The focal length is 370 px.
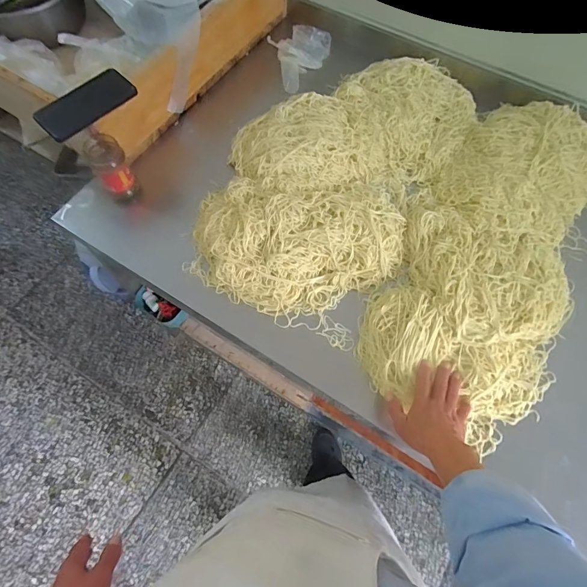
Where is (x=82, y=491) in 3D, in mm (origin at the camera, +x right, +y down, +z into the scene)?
(-702, 660, 1217)

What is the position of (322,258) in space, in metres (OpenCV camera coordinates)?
(0.053, -0.064, 0.668)

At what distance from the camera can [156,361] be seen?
1.396 metres

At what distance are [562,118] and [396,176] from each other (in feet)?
1.163

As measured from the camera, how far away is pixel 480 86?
0.861 meters

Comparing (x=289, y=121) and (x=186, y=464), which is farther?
(x=186, y=464)

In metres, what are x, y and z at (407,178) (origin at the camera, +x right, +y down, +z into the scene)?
(0.239, -0.240, 0.768)

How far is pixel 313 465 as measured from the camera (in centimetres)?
124.4

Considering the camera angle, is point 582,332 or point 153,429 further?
point 153,429

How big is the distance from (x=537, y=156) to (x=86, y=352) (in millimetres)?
1535

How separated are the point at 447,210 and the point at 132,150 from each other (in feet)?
2.124

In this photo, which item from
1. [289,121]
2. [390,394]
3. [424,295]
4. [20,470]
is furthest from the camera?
[20,470]

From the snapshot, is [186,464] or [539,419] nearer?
[539,419]

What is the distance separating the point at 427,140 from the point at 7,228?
180.1 centimetres

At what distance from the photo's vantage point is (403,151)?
2.560ft

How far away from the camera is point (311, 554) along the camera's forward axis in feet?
0.904

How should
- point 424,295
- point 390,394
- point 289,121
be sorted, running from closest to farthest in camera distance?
point 390,394
point 424,295
point 289,121

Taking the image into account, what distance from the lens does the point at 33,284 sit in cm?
151.4

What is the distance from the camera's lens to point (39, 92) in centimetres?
68.0

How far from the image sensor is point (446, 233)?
685 mm

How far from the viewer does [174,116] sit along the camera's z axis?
81.2 centimetres

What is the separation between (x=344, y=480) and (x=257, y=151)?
29.14 inches

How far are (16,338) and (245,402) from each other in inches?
36.98
